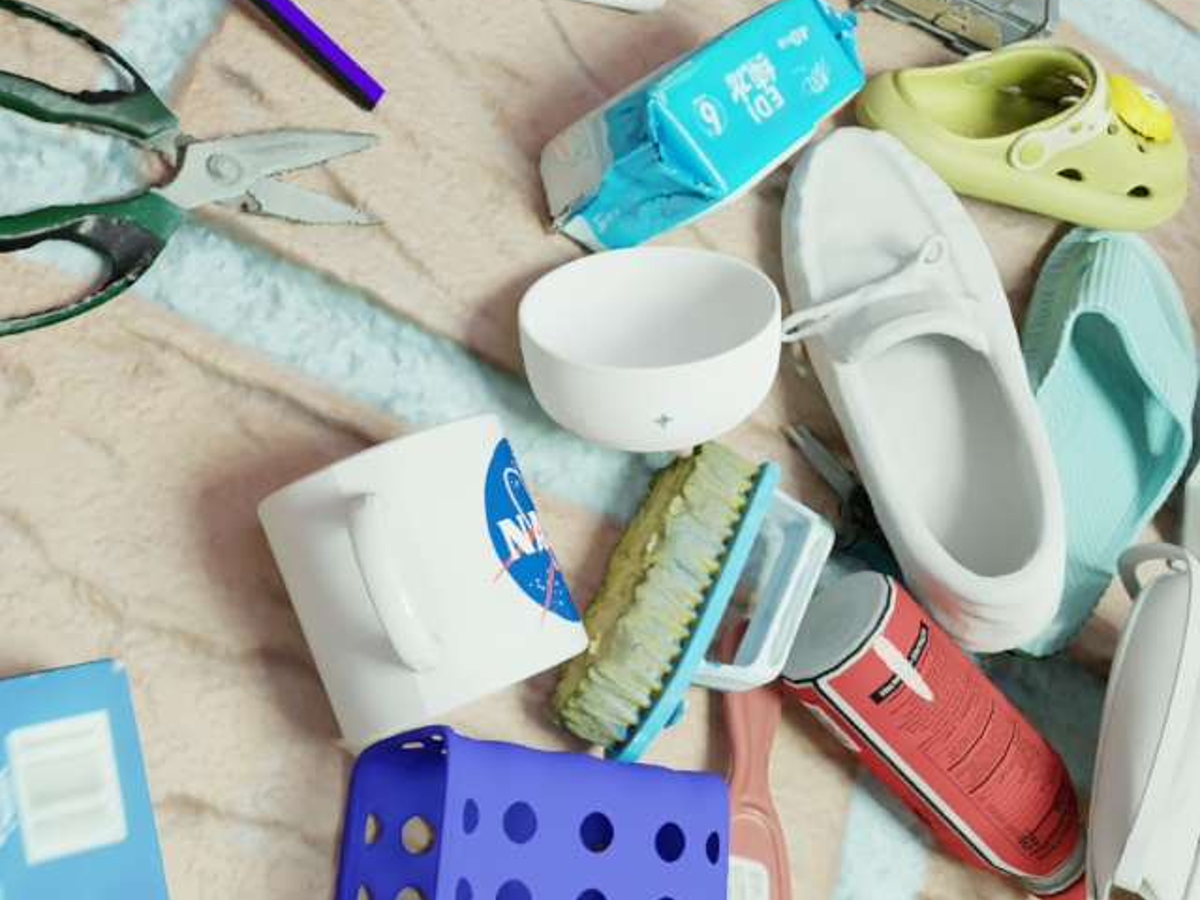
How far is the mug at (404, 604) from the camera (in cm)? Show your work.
Opposite edges: (364, 450), (467, 705)
Real size parallel to the image plane ≈ 9.5 cm
Apparent size = √((467 − 364)² + (705 − 450)²) = 275 px
Focal length ≈ 1720 px
Depth = focal length × real size ÷ apparent size = 1720 × 9.5 ÷ 275 = 59.4 cm
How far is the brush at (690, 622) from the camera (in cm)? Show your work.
Opposite edges: (761, 463), (629, 762)
Real size parallel to the image plane ≈ 13.0 cm
Apparent size = √((761 − 629)² + (762 − 463)²) = 327 px
Depth = focal length × real size ÷ apparent size = 1720 × 13.0 ÷ 327 = 68.4 cm
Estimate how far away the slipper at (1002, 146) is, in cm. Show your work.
Opposite edges: (858, 94), (1188, 179)
Real size parallel to the image plane ≈ 17.0 cm
Apparent size = √((1188 − 858)² + (179 − 94)²) = 341 px
Depth = focal length × real size ÷ apparent size = 1720 × 17.0 ÷ 341 = 85.7 cm
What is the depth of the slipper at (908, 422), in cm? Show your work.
Opposite edges: (809, 148), (1043, 631)
Real size parallel to the image plane ≈ 23.4 cm
Apparent size = √((1043 − 809)² + (631 − 148)²) = 537 px
Depth = focal length × real size ÷ apparent size = 1720 × 23.4 ÷ 537 = 74.9 cm
